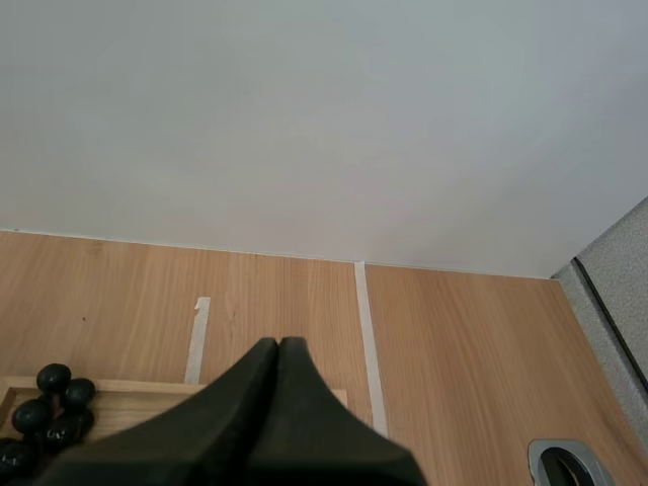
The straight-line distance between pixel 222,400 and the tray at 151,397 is 275 millimeters.
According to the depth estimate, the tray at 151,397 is 305 millimeters from the camera.
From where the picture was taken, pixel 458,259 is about 458 millimeters away.
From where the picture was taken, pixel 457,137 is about 319 millimeters away.
